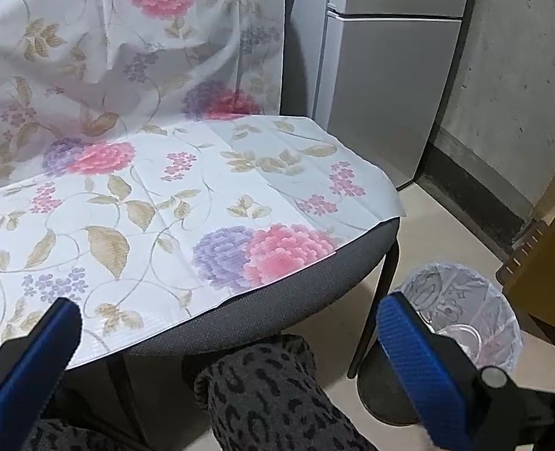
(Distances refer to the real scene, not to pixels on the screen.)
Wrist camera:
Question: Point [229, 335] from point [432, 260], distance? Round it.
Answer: about 86 cm

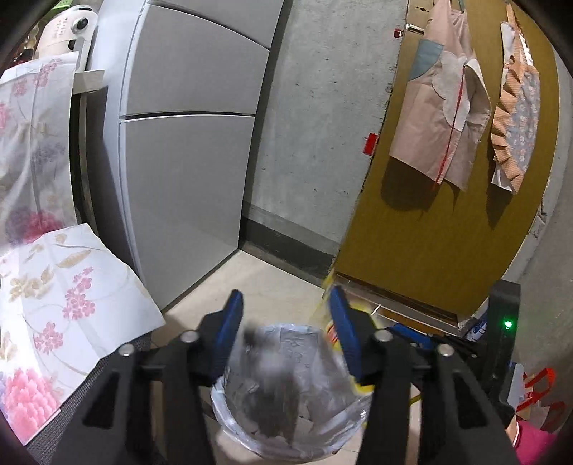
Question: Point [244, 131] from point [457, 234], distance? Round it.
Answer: about 84 cm

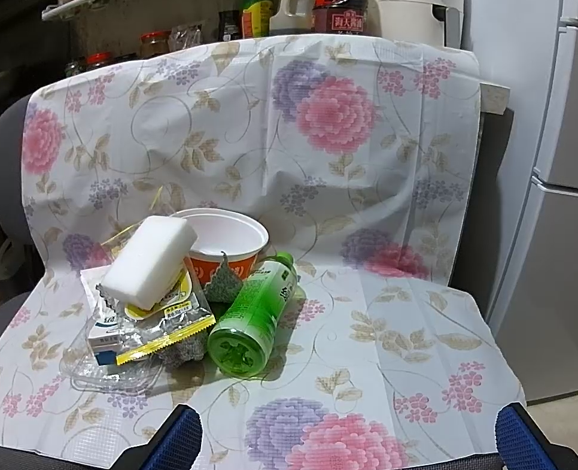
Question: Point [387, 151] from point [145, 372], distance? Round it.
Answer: about 43 cm

